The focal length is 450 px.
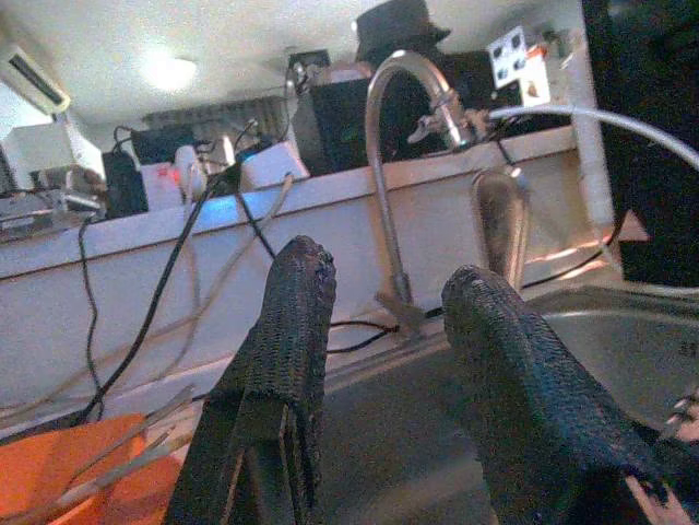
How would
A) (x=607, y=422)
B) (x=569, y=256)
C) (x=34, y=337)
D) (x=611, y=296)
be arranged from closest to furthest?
(x=607, y=422)
(x=34, y=337)
(x=611, y=296)
(x=569, y=256)

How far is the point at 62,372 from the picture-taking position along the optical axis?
1.583 ft

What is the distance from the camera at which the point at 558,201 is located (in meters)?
0.72

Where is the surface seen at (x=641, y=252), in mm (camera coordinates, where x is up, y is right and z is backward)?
(20, 379, -568)

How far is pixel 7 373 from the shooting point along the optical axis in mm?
467

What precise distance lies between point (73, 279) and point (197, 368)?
170 millimetres

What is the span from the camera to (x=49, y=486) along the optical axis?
1.157 feet

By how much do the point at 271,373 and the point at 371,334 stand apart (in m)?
0.54

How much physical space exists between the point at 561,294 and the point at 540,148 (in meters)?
0.23

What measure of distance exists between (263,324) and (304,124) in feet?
2.20

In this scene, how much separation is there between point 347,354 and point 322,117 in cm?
34.3

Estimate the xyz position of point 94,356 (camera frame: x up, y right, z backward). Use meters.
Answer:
(-0.099, -0.287, -0.490)

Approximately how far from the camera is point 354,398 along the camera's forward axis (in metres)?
0.51

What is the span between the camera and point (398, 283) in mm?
572

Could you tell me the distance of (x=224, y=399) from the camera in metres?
0.07

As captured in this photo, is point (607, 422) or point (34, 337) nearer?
point (607, 422)

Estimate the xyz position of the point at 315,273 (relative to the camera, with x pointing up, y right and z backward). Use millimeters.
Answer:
(-1, -7, -90)

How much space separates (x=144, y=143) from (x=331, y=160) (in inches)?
9.95

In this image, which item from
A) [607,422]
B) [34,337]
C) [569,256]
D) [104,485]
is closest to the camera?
[607,422]

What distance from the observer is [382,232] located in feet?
1.99

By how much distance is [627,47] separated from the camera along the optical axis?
20.33 inches

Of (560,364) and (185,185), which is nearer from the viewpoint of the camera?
(560,364)

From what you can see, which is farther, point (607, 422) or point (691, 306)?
point (691, 306)
